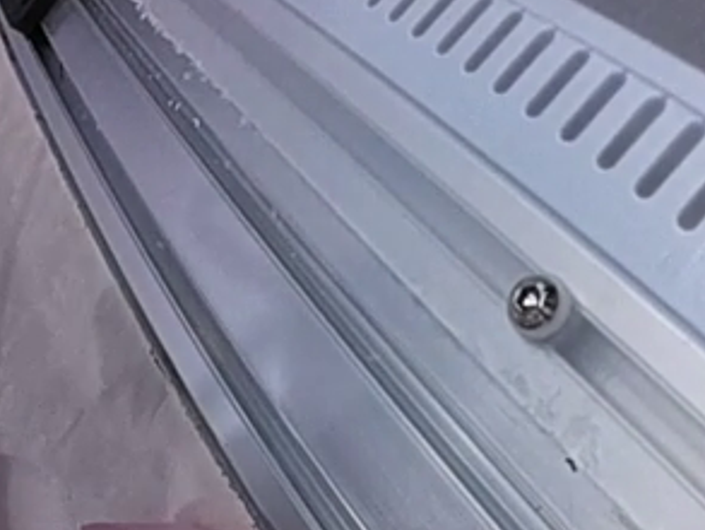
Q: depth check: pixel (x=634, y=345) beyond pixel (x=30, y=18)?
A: no
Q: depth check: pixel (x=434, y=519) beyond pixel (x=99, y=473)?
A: no
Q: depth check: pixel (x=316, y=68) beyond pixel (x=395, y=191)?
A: yes
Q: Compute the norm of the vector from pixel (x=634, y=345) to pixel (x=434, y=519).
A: 1.9 in
